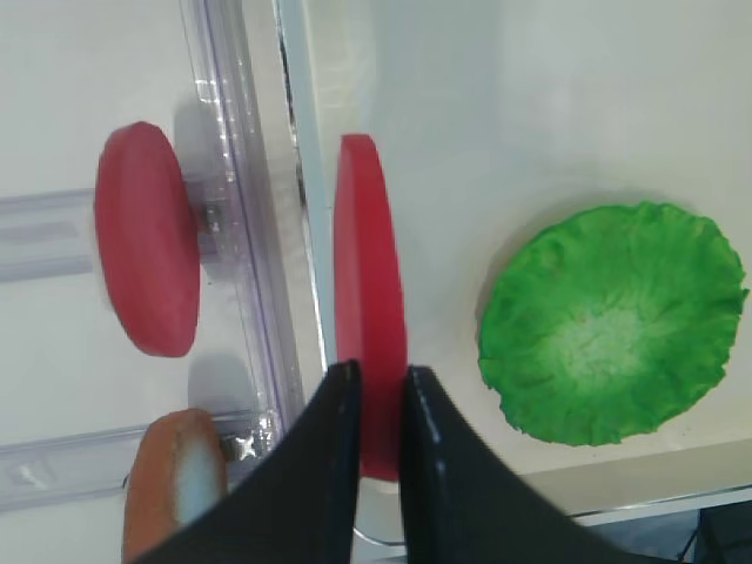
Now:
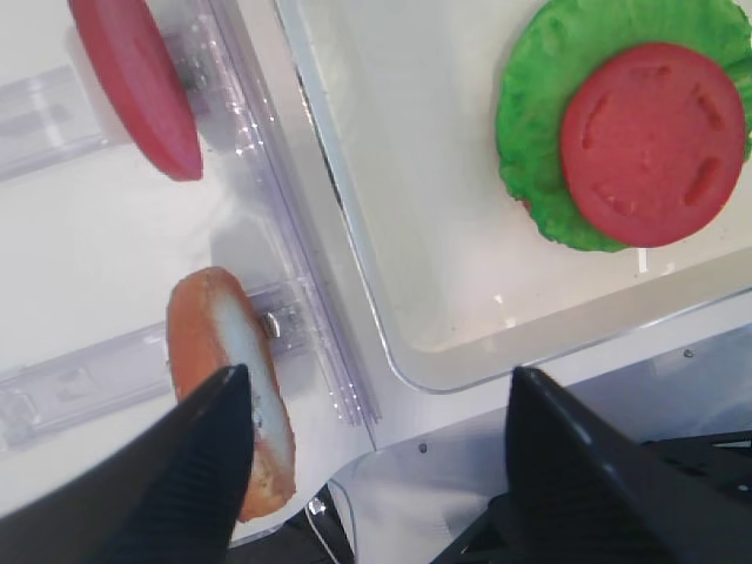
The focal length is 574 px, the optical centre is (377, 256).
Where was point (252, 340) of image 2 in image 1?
[209, 478]
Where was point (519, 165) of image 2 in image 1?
[498, 359]
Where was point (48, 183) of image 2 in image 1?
[43, 291]
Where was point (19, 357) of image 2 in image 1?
out of view
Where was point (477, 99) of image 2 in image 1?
[472, 281]
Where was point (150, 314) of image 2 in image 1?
[118, 421]
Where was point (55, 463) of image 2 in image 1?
out of view
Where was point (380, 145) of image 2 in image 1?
hidden
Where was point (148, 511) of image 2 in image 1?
on the gripper
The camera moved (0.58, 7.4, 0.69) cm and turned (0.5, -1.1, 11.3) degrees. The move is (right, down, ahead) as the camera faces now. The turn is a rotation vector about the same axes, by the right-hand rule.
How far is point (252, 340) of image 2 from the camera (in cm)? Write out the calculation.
In image 1: (209, 478)
Lens distortion: small
Corrected for the turn = (209, 478) rotated by (-0.5, 1.1, -11.3) degrees = (267, 510)
Shift in y = 510 − 340 = 170 px
Pixels from centre = 510 − 256 = 254 px
Depth = (focal length × move down − pixels from centre × move ahead) / shift = (574 × 7.4 − 254 × 0.69) / 170 = (4247.6 − 175.26) / 170 = 4072.34 / 170 = 24.0 cm
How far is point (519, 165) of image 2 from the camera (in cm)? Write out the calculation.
In image 1: (498, 359)
Lens distortion: small
Corrected for the turn = (498, 359) rotated by (-0.5, 1.1, -11.3) degrees = (528, 338)
Shift in y = 338 − 165 = 173 px
Pixels from centre = 338 − 256 = 82 px
Depth = (focal length × move down − pixels from centre × move ahead) / shift = (574 × 7.4 − 82 × 0.69) / 173 = (4247.6 − 56.58) / 173 = 4191.02 / 173 = 24.2 cm
